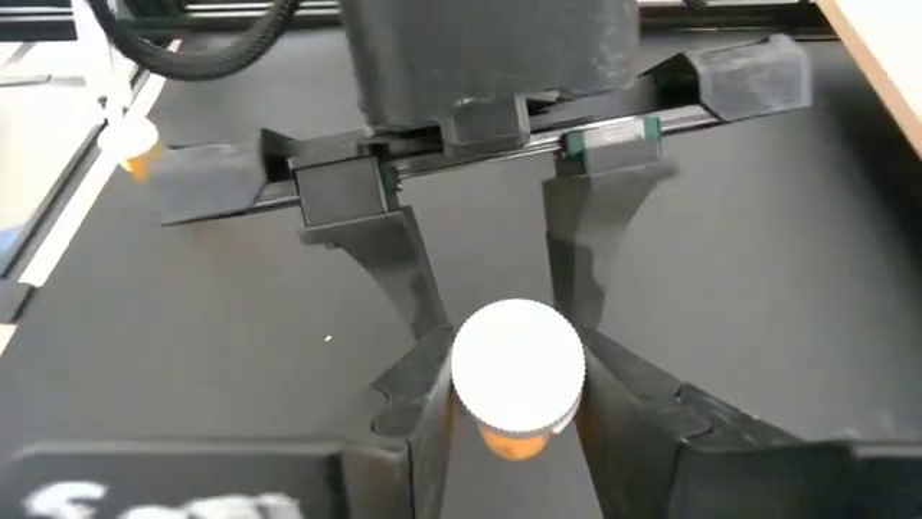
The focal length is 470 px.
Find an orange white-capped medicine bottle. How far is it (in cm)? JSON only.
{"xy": [516, 351], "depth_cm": 8.8}
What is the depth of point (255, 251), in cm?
27.6
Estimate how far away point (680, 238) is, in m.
0.268
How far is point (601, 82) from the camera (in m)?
0.073
